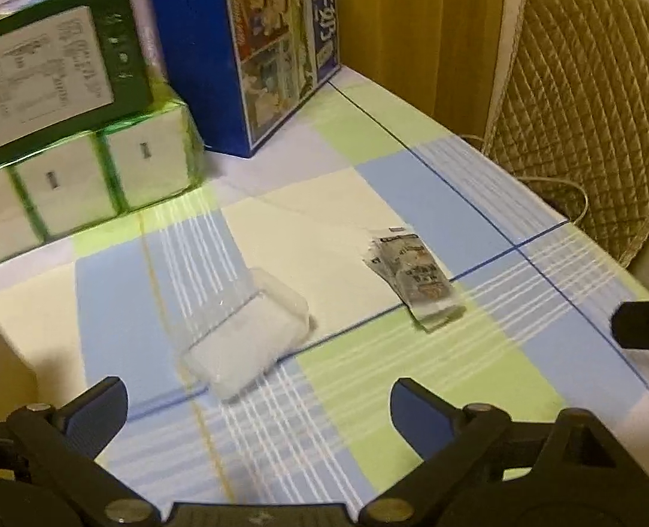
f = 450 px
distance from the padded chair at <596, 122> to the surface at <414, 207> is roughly 548 millimeters
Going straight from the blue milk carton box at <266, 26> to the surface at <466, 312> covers 345 millimeters.
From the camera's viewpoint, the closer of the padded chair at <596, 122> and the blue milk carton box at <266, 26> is the blue milk carton box.
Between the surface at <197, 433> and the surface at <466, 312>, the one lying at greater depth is the surface at <466, 312>.
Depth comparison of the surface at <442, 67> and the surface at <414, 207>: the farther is the surface at <442, 67>.
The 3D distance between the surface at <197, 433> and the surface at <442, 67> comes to 837 millimeters.
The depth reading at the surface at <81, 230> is 396 millimeters.
